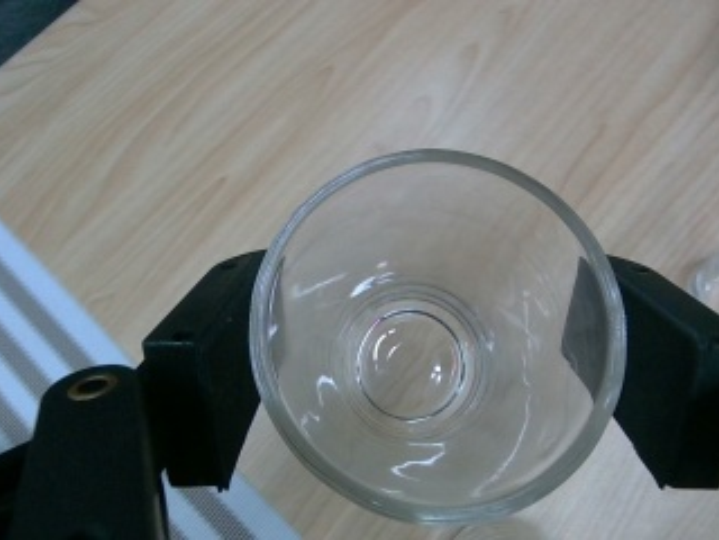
<question>Let me know the depth of the spot at pixel (704,190).
A) 57.8 cm
B) 86.6 cm
C) 38.6 cm
D) 25.7 cm</question>
<answer>D)</answer>
<question>Camera distance of the spot at pixel (596,32)?
A) 29.8 cm
B) 14.4 cm
C) 61.9 cm</question>
<answer>A)</answer>
<question>What's the z-distance of the spot at pixel (603,59) from the camera?
A) 47.3 cm
B) 29.1 cm</question>
<answer>B)</answer>
<question>What is the distance between the camera and the spot at pixel (241,223)?
A) 28.5 cm
B) 18.7 cm</question>
<answer>A)</answer>
<question>What's the camera depth reading for the spot at pixel (668,259)?
A) 12.1 cm
B) 104.7 cm
C) 51.0 cm
D) 24.8 cm</question>
<answer>D)</answer>
